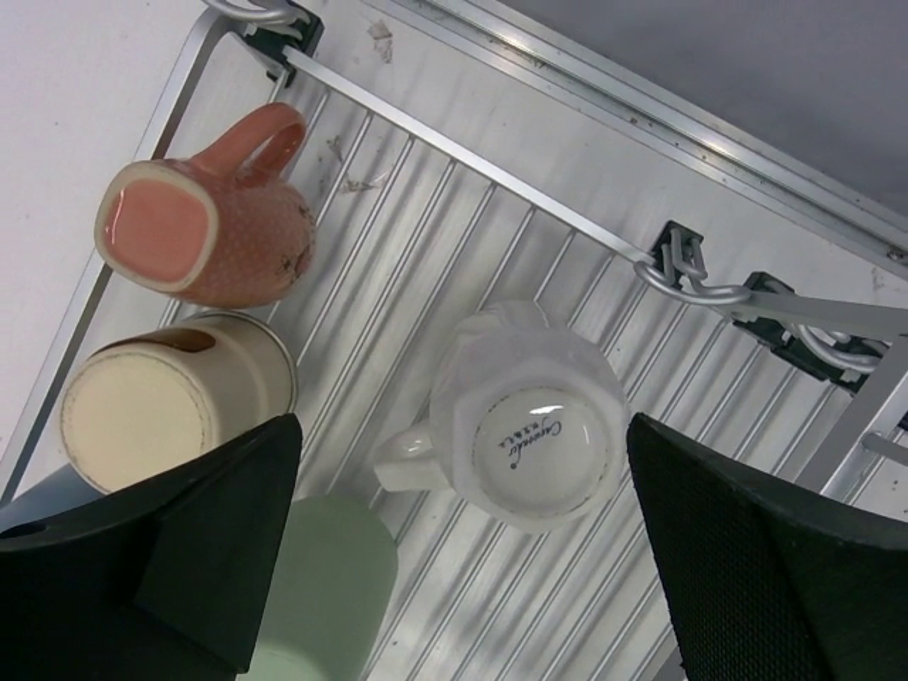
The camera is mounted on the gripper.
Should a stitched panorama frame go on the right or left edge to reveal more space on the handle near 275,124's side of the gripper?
Left.
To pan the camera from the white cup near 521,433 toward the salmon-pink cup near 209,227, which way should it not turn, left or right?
Right.
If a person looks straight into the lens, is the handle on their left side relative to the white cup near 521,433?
No.
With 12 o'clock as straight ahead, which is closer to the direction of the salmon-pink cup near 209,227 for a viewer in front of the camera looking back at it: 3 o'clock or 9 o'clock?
3 o'clock.
